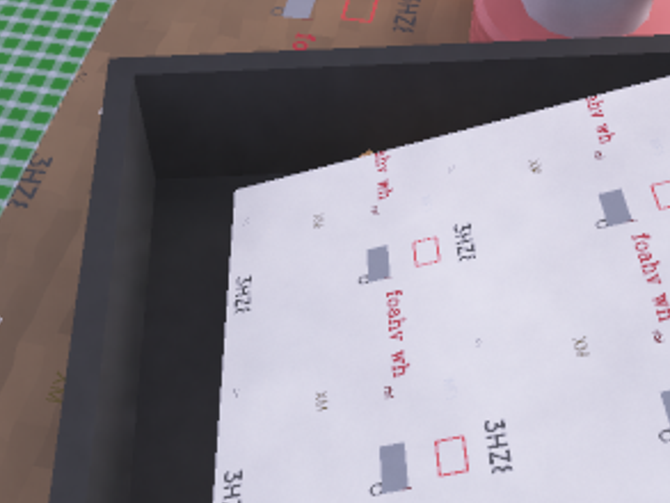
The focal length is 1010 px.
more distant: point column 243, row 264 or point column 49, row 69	point column 49, row 69
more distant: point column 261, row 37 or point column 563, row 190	point column 261, row 37
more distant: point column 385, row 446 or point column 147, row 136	point column 147, row 136
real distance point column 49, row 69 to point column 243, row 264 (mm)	1429
